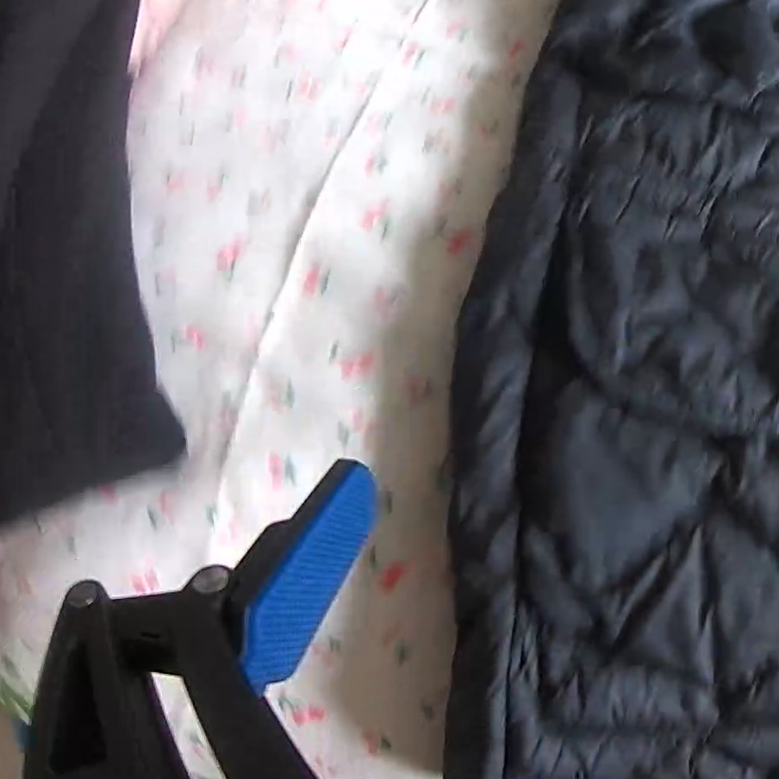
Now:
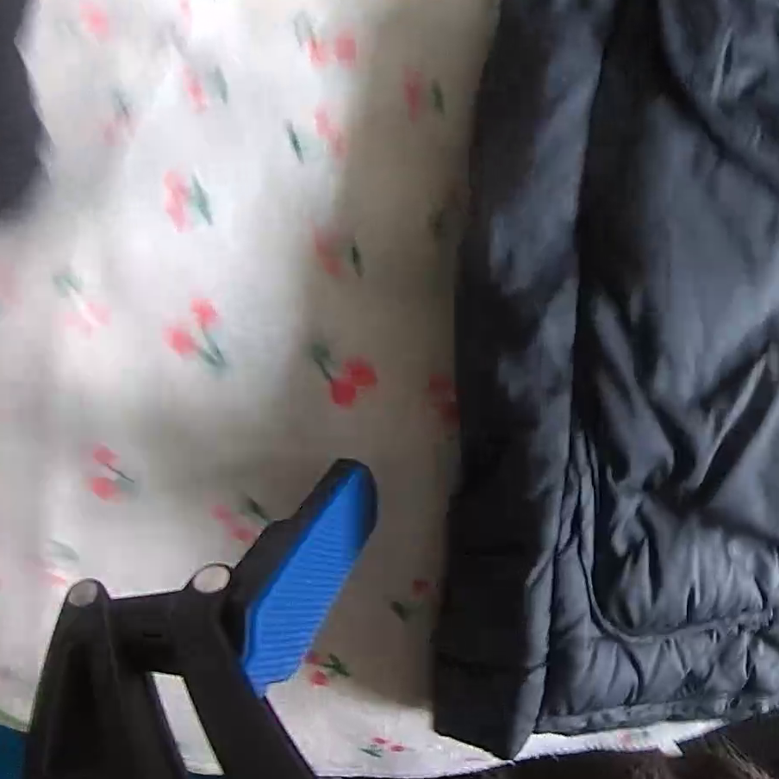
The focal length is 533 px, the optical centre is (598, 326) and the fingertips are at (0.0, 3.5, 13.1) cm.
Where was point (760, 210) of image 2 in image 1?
[658, 448]
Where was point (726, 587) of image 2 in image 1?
[648, 706]
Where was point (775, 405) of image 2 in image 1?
[672, 586]
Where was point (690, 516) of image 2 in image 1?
[614, 658]
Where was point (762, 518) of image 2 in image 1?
[672, 660]
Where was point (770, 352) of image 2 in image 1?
[672, 546]
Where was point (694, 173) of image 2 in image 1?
[598, 434]
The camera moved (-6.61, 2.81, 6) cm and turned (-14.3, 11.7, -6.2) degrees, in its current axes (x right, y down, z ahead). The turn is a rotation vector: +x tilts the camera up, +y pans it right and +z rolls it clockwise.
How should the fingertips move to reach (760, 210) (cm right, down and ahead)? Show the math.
In image 1: (658, 448)
Lens distortion: small
Corrected for the turn = (658, 448) rotated by (14.3, -11.7, 6.2) degrees = (542, 312)
Parallax in x = 542 - 760 = -218 px
Pixels from centre = 542 - 598 = -56 px
Depth = (focal length · move right - pixels from centre · move ahead) / parallax = (533 · (-6.61) - (-56) · 6) / (-218) = (-3523.13 - (-336)) / (-218) = -3187.13 / (-218) = 14.6 cm
Right of the camera ≈ 4.7 cm
Down from the camera ≈ -3.3 cm
Offset = (right, down, depth) - fingertips = (4.7, -3.3, 14.6) - (0.0, 3.5, 13.1) = (4.7, -6.8, 1.5) cm
Between the fingers? no
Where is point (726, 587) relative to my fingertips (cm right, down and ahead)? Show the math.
In image 1: (648, 706)
Lens distortion: significant, but it mostly cancels in the depth
Corrected for the turn = (648, 706) rotated by (14.3, -11.7, 6.2) degrees = (509, 532)
Parallax in x = 509 - 726 = -217 px
Pixels from centre = 509 - 598 = -89 px
Depth = (focal length · move right - pixels from centre · move ahead) / parallax = (533 · (-6.61) - (-89) · 6) / (-217) = (-3523.13 - (-534)) / (-217) = -2989.13 / (-217) = 13.8 cm
Right of the camera ≈ 3.7 cm
Down from the camera ≈ 7.6 cm
Offset = (right, down, depth) - fingertips = (3.7, 7.6, 13.8) - (0.0, 3.5, 13.1) = (3.7, 4.1, 0.7) cm
Between the fingers? no
